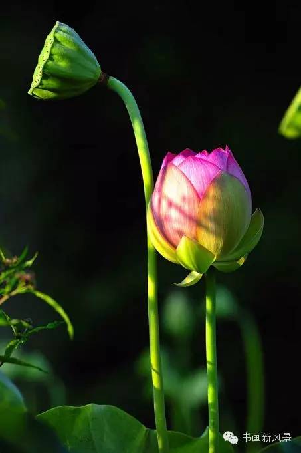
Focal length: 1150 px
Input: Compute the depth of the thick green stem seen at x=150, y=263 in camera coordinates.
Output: It's 996 millimeters away.
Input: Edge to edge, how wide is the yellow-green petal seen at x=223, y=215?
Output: It measures about 42 millimeters.
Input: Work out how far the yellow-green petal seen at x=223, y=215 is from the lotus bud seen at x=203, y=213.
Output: They're about 16 millimeters apart.
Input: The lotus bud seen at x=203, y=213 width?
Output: Best guess: 86 millimeters.
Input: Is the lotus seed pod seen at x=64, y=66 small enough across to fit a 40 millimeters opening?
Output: no
